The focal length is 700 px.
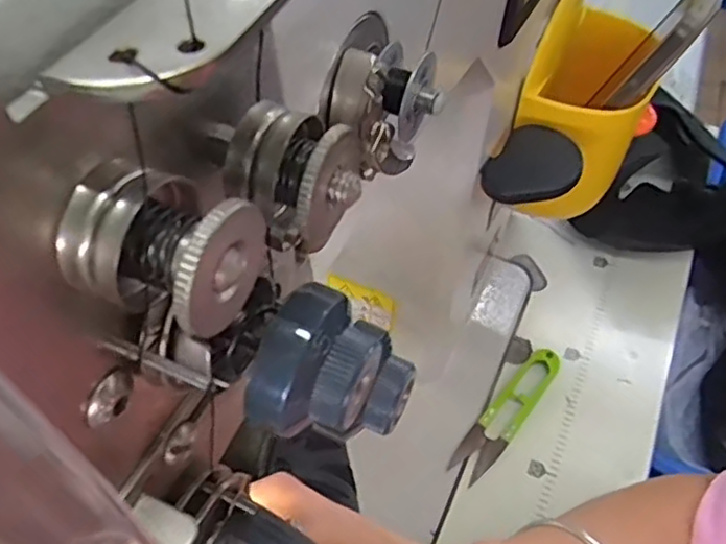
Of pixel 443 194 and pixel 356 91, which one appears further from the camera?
pixel 443 194

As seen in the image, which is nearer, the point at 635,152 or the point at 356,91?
the point at 356,91

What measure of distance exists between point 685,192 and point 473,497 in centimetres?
27.0

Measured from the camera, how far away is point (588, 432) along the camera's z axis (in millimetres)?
486

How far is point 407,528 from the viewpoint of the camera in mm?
449

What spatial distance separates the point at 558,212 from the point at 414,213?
4.93 inches

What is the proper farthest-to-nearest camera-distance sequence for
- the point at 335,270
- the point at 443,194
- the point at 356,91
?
the point at 335,270, the point at 443,194, the point at 356,91

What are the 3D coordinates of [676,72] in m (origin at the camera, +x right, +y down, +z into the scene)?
(0.347, -0.221, 0.765)

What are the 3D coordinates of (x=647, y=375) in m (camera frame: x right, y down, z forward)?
(0.208, 0.076, 0.507)

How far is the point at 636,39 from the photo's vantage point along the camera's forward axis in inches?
17.01

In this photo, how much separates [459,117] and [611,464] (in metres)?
0.279

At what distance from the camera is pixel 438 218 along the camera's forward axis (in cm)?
38.3

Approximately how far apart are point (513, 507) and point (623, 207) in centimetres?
25.0

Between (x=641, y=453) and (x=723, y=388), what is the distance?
344 millimetres

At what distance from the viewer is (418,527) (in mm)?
451

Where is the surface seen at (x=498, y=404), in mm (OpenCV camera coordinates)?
(99, 96, 505)

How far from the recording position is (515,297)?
571 millimetres

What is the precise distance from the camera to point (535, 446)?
478 millimetres

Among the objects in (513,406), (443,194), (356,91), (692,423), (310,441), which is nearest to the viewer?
(356,91)

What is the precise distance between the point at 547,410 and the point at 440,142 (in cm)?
24.9

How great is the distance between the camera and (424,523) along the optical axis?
0.453 metres

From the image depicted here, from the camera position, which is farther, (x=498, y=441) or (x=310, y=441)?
(x=498, y=441)

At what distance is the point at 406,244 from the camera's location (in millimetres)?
404
